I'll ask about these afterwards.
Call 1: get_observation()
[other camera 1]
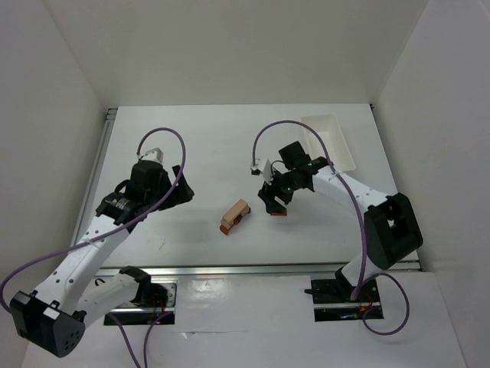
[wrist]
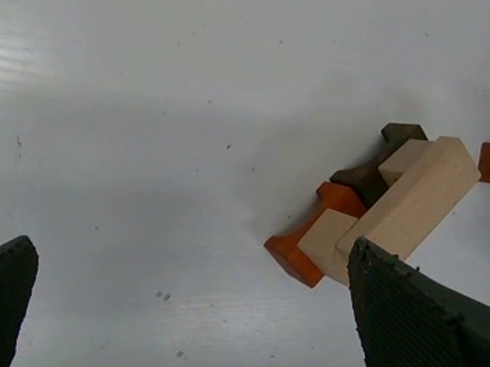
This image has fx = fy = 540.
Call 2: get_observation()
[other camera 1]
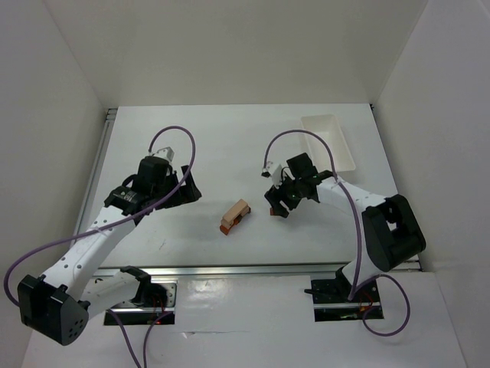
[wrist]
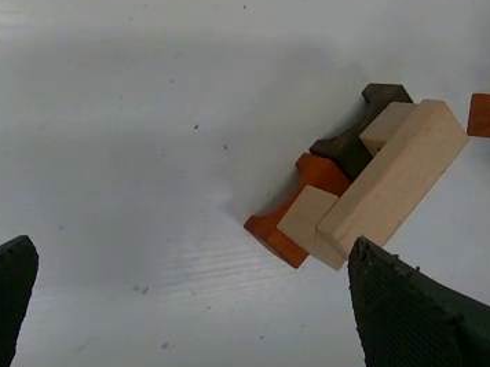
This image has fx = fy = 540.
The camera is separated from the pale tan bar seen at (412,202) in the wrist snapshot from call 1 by 29.2cm.
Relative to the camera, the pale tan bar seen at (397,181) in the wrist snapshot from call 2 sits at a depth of 27.1cm.
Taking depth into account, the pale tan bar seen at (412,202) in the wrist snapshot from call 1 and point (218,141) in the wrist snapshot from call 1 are 11.4cm apart.
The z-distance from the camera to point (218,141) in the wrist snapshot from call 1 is 32.1cm.
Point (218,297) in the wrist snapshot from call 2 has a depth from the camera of 32.7cm.
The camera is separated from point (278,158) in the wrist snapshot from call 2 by 32.5cm.
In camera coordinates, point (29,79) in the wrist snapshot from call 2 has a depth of 25.7cm.
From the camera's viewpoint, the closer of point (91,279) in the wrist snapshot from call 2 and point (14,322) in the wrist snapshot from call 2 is point (14,322) in the wrist snapshot from call 2.
